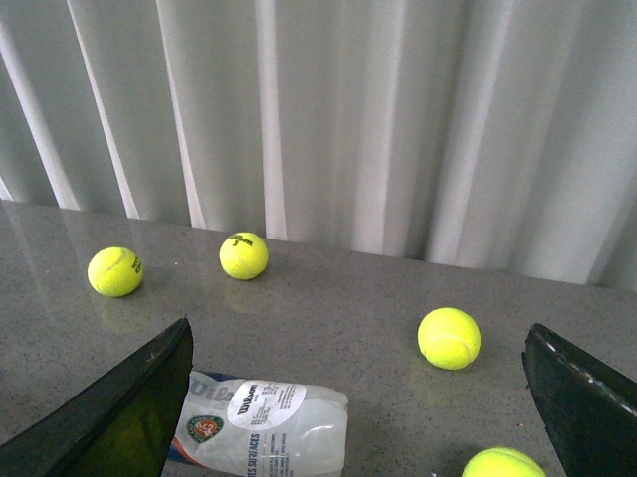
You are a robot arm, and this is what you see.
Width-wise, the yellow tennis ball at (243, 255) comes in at 2.7 inches.
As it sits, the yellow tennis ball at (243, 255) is 2.6 inches tall.
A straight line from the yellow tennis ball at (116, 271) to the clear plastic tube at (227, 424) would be 12.4 inches long.
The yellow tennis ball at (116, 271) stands 2.5 inches high.
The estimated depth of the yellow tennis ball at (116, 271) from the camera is 20.6 inches.
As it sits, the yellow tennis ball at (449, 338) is 2.6 inches tall.
